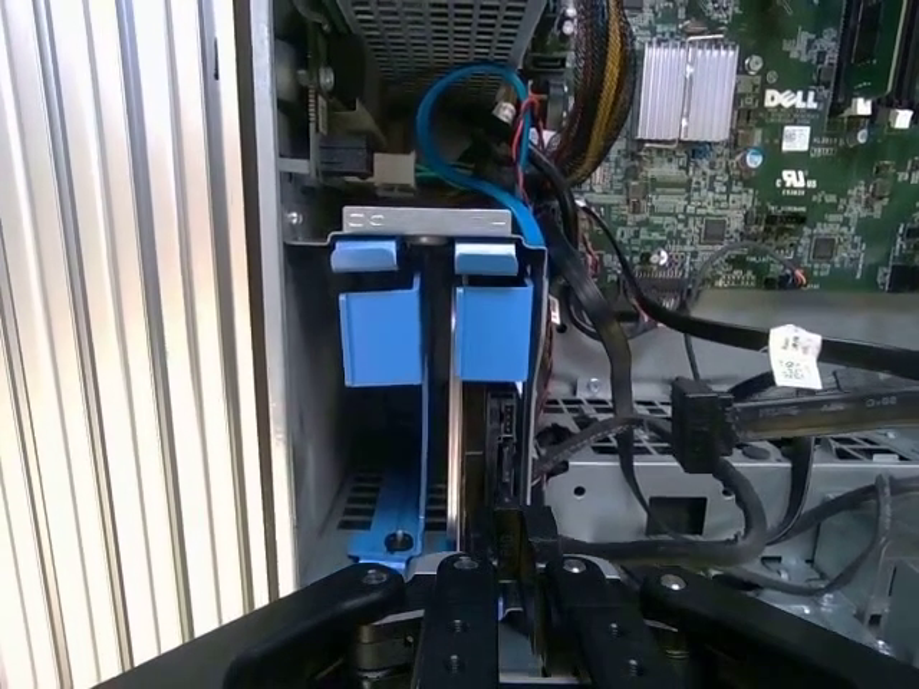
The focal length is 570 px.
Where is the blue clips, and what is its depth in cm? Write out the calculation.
Location: (381, 323)
Opposite edges: (379, 292), (383, 386)
Span in the image = sqrt((383 - 379)^2 + (386 - 292)^2) = 94 px
Physical span: about 2.6 cm
Distance = focal length * physical span / span in the image = 570 * 2.6 / 94 = 15.8 cm
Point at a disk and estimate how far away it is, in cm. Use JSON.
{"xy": [463, 460], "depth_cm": 16.9}
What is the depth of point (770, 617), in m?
0.090
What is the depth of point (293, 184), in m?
0.144
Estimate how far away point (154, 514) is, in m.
0.338
